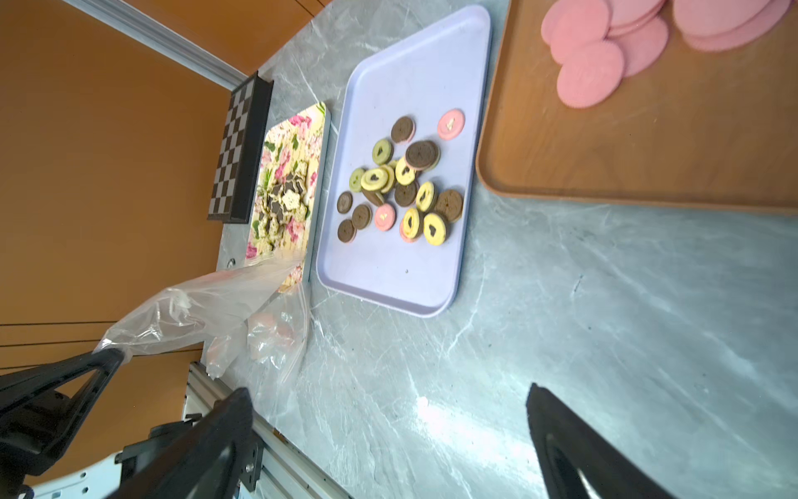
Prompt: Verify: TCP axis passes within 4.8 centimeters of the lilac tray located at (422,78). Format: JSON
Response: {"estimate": false}

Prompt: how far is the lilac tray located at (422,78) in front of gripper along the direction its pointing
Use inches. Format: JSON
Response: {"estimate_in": 13}

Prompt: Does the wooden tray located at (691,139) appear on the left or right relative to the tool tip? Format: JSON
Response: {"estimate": "right"}

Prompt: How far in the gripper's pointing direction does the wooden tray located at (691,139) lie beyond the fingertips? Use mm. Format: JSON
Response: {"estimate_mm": 126}

